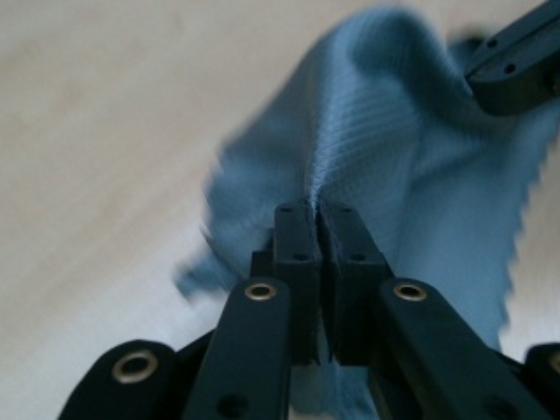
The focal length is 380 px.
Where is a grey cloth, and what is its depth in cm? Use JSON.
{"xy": [350, 139], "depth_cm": 10.9}
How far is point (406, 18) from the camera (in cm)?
12.0
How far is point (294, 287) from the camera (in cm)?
7.9
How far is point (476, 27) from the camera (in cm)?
22.7
